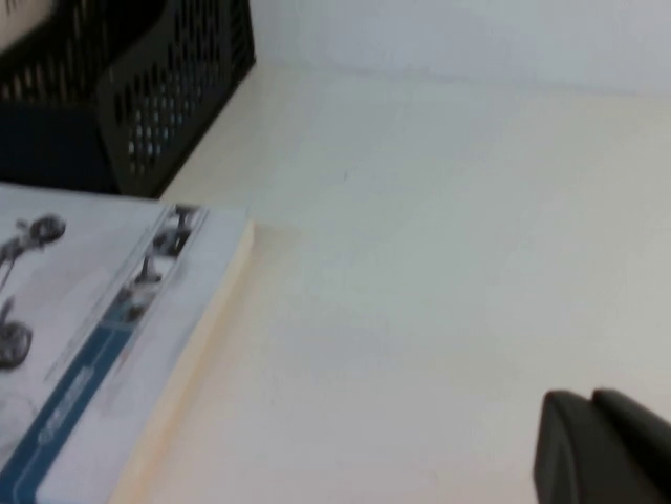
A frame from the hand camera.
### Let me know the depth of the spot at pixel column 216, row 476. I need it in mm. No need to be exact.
296

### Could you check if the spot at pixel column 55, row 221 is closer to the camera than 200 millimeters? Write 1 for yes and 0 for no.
0

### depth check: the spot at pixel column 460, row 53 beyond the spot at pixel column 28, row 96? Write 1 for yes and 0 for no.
1

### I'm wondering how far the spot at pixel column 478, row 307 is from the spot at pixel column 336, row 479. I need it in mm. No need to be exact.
138

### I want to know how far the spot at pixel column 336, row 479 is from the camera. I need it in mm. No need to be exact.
293

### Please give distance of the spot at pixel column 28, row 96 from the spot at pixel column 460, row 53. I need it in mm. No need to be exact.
351

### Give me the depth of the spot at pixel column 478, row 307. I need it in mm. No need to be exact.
372

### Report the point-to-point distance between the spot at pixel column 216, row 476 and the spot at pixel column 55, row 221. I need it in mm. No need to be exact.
202

